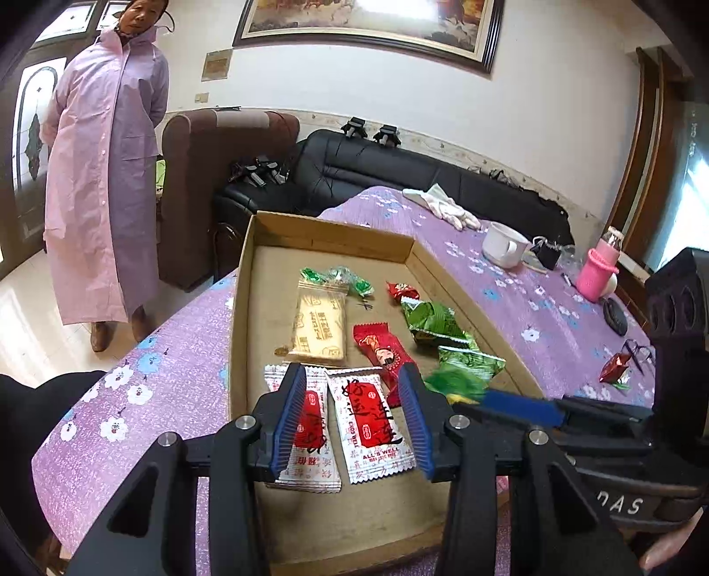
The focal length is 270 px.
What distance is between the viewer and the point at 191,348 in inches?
6.45

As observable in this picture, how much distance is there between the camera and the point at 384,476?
0.128m

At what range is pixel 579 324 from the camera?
13.87 inches

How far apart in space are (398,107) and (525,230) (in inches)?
43.93

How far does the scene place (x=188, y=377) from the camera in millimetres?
145

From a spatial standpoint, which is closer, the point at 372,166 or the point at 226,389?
the point at 226,389

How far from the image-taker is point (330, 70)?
4.524ft

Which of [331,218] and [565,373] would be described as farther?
[331,218]

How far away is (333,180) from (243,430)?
160.4 cm

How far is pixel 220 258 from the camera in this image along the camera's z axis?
51.83 inches

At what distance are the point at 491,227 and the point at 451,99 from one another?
1470mm

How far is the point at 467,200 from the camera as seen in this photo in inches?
55.40

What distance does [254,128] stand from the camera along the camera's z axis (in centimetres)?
117.0

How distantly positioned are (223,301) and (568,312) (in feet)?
1.725

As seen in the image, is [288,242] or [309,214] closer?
[288,242]

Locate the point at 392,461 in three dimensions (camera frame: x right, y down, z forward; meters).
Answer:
(0.022, 0.092, 0.131)

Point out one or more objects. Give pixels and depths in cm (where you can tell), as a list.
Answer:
- yellow biscuit pack (320, 326): 19.8 cm
- red packet (383, 350): 18.6 cm
- pink raincoat (102, 177)
- loose red candy (616, 368)
- white mug (503, 244): 42.5 cm
- pink bottle (596, 275)

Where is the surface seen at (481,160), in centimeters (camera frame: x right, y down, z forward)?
(83.8, -89.2, 146.4)
